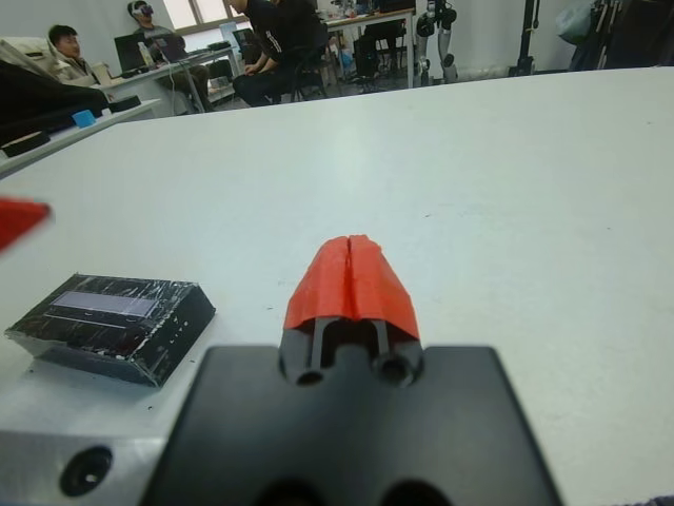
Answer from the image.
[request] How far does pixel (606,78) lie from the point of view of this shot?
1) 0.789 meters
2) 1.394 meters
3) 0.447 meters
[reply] 3
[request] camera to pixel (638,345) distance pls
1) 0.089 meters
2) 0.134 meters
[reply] 2
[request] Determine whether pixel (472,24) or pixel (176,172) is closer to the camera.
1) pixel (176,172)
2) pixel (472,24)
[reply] 1
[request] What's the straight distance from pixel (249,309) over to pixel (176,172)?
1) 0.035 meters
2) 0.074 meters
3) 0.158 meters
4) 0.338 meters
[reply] 4
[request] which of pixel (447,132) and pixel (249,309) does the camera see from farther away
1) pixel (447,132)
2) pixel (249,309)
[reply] 1
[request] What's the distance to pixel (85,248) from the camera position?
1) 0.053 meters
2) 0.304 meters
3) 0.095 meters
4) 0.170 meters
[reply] 2
